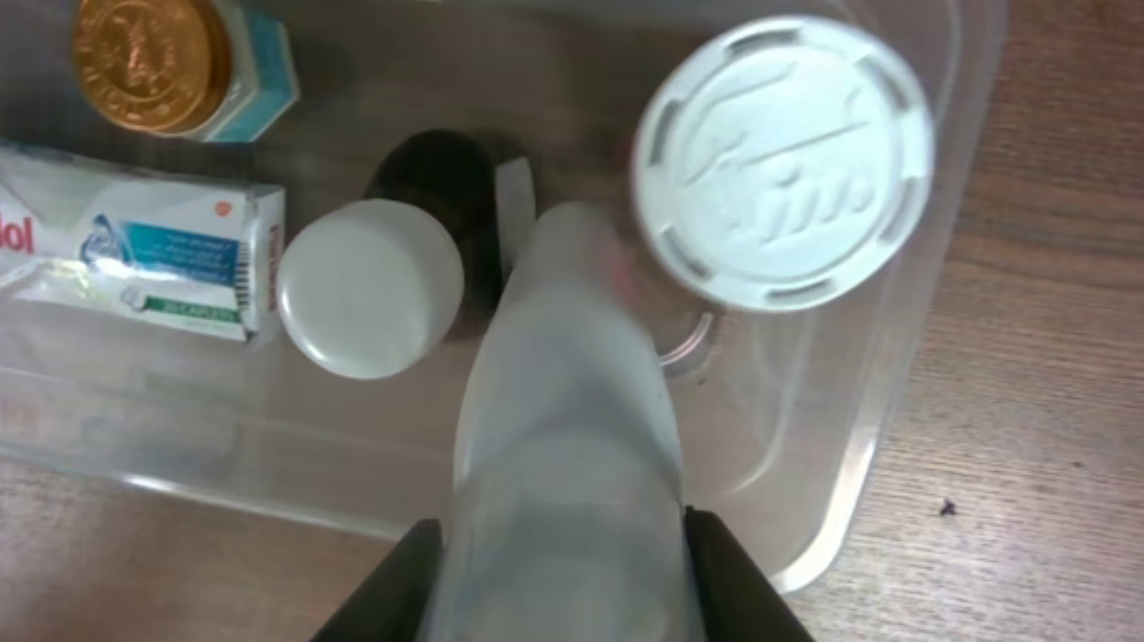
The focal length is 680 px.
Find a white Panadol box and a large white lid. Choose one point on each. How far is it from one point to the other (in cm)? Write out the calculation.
White Panadol box: at (82, 247), depth ~ 20.6 cm
Large white lid: at (781, 132), depth ~ 7.9 cm
Offset across the image ~ 16.7 cm
Depth offset = 20.6 - 7.9 = 12.7 cm
Total distance = sqrt(offset across the image**2 + depth offset**2) = sqrt(16.7**2 + 12.7**2) = 21.0 cm
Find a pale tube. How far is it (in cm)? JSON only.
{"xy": [563, 415], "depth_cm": 9.0}
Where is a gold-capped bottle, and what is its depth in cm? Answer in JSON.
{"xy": [153, 32], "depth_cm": 16.9}
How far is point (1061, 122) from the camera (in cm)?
20.1
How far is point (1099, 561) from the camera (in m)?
0.233
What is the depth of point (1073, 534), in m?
0.232
